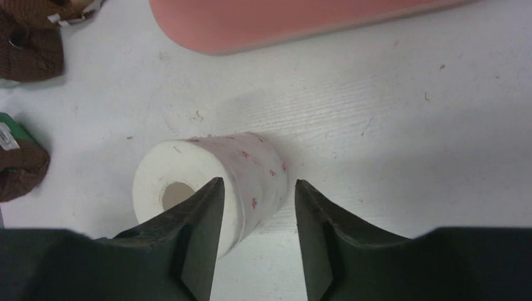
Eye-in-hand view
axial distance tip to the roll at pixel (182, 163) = 0.05 m
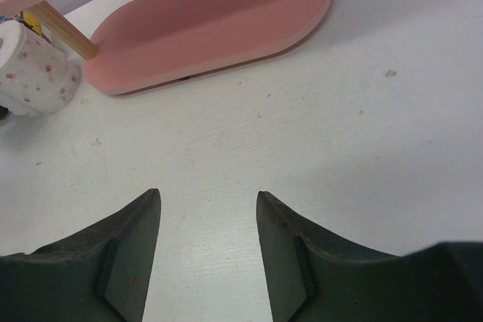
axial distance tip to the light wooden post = 0.34 m
